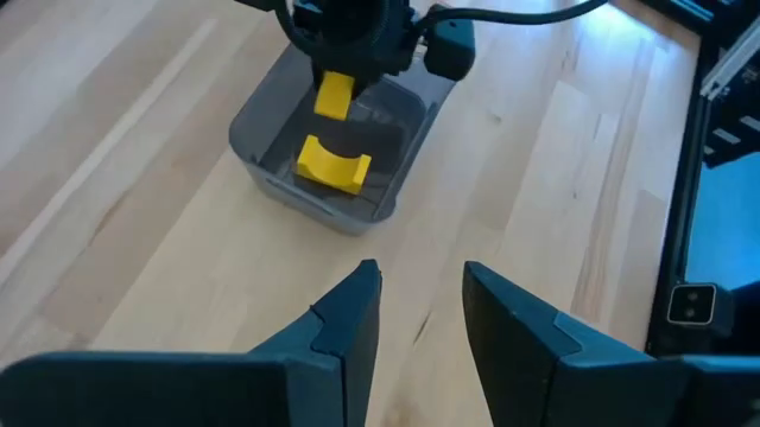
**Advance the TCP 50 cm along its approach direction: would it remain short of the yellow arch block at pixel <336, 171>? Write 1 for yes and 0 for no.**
0

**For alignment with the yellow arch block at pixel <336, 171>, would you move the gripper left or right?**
Left

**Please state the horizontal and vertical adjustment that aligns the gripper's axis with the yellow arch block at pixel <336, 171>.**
5.6 cm to the left, then 2.9 cm down

